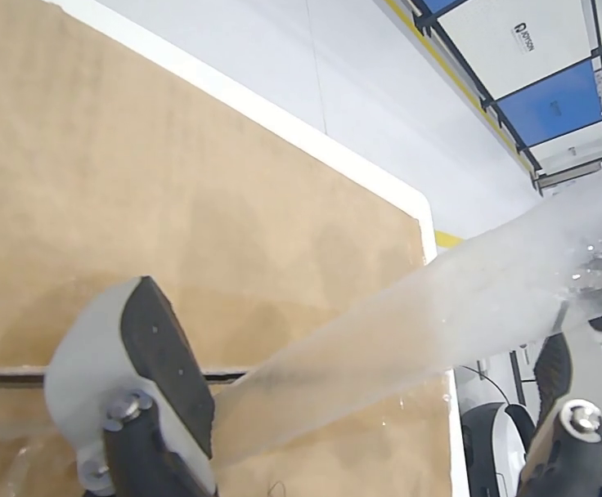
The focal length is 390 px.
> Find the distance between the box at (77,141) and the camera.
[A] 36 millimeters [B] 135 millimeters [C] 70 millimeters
[B]
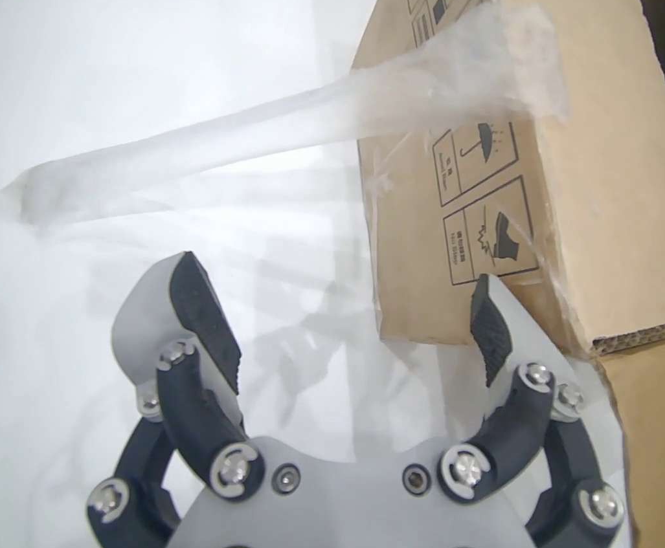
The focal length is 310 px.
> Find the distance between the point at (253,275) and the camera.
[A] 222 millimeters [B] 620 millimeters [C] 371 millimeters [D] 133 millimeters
[A]
